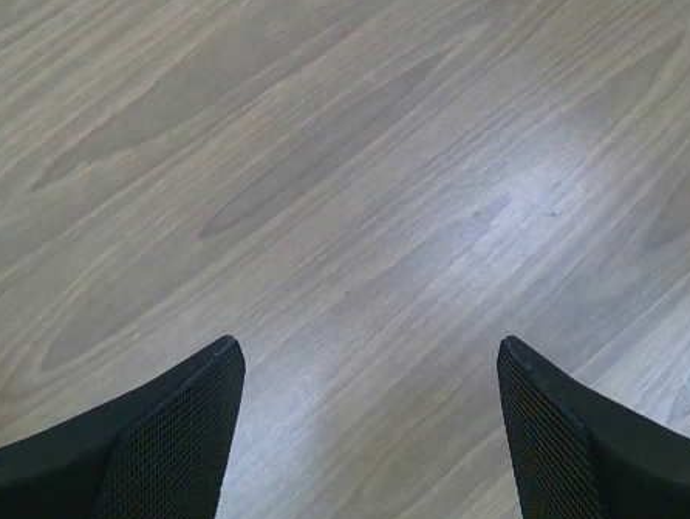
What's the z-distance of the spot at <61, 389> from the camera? 28.9cm
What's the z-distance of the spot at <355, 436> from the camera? 27.6cm
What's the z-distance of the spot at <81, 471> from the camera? 7.6cm
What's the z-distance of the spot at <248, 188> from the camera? 30.6cm
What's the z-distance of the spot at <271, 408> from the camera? 28.1cm
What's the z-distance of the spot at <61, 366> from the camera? 29.1cm
